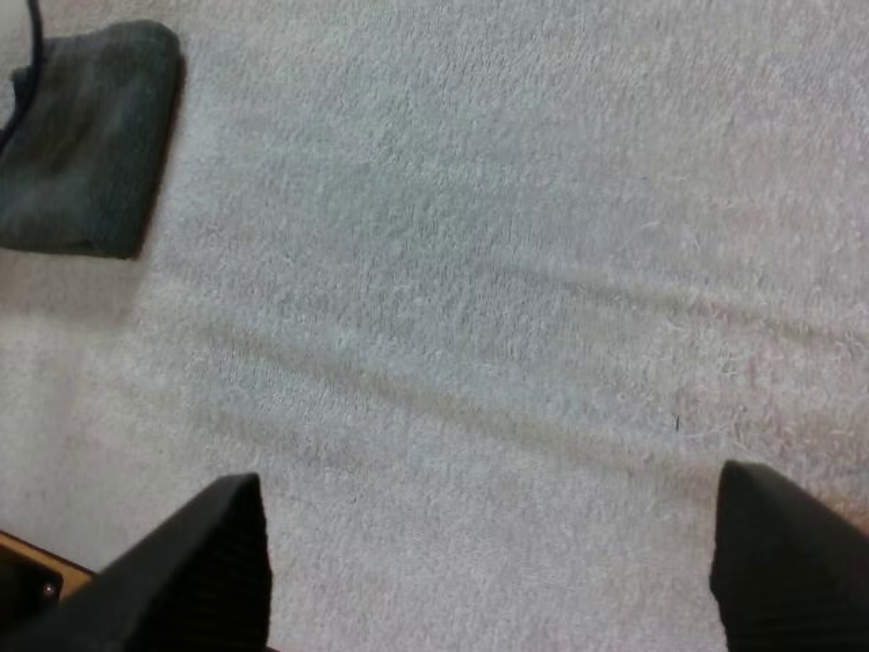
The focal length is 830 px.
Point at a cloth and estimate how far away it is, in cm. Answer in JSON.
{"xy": [79, 163], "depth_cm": 53.5}
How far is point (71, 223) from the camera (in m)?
0.533
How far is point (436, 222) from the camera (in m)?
0.413
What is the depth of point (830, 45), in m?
0.339
